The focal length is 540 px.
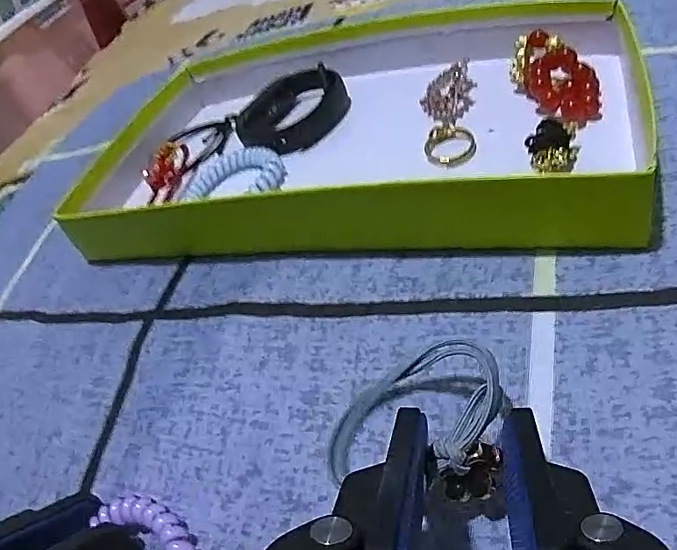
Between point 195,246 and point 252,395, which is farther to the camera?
point 195,246

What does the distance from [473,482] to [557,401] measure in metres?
0.034

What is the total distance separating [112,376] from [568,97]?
0.224 m

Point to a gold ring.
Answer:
(448, 146)

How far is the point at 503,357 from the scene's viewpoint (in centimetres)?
14.8

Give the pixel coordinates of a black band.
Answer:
[297,110]

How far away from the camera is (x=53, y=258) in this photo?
0.300 m

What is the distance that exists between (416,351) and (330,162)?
119mm

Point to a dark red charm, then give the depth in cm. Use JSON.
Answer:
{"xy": [472, 474], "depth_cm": 12.1}

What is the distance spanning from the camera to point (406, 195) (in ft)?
0.561

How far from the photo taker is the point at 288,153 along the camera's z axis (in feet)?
0.871

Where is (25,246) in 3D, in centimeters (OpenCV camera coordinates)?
(-22.1, -2.0, 33.1)

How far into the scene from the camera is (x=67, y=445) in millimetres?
191

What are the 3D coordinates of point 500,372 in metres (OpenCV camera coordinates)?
(0.045, 0.028, 0.146)

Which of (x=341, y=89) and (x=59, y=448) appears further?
(x=341, y=89)

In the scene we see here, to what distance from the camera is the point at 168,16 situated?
38.55 inches

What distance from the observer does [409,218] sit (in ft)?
0.587

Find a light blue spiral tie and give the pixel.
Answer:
(237, 163)

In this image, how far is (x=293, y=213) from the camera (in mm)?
195

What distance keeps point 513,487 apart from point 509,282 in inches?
3.44

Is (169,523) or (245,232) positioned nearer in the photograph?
(169,523)
